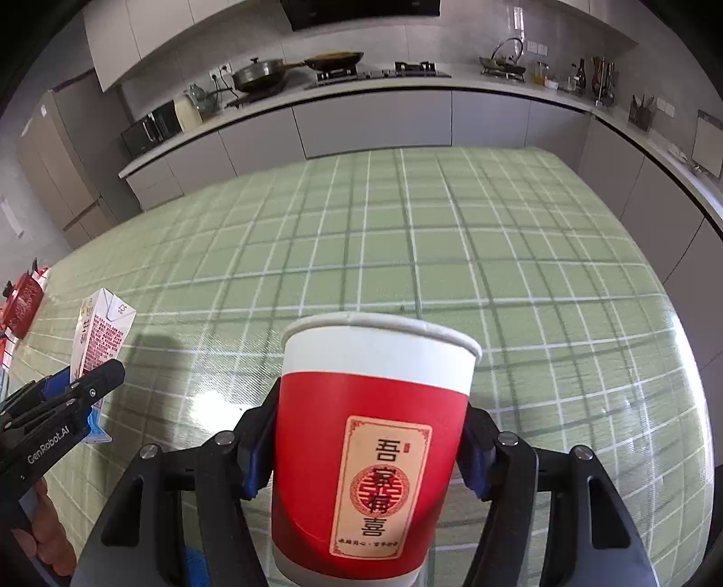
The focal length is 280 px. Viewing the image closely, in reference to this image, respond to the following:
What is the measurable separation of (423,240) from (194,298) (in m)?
0.176

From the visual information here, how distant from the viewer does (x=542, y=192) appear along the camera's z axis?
0.691 ft

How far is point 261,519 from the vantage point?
0.320ft

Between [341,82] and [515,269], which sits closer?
[515,269]

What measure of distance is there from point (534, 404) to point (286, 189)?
276 mm

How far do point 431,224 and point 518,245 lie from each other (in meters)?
0.066

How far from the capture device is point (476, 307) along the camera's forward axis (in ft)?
0.491

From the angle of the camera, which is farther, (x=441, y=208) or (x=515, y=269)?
(x=441, y=208)

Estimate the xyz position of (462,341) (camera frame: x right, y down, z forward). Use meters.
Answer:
(0.028, 0.009, 0.076)

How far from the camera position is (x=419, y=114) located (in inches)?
41.28

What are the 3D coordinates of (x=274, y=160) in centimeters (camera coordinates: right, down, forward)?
(-47.2, -79.7, 126.3)

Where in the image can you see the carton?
(102, 343)

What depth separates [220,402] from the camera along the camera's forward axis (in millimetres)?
136

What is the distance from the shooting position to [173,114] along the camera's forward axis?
106.2 centimetres

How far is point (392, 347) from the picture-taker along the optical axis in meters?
0.070

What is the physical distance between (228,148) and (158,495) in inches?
63.01

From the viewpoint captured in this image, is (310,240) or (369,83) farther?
(369,83)

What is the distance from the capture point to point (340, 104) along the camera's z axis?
101.6 centimetres
